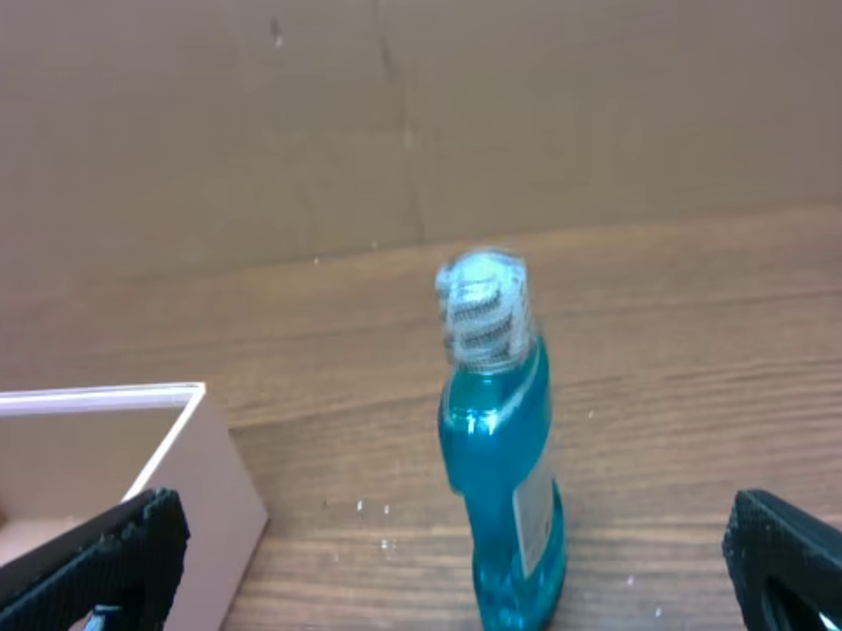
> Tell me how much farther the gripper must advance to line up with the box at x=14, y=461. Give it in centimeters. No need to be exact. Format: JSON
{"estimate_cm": 20}
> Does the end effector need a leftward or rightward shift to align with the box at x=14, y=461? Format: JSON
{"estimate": "left"}
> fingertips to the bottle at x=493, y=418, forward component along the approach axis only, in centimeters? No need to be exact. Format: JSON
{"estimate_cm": 9}
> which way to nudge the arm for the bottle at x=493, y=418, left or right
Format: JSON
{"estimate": "right"}
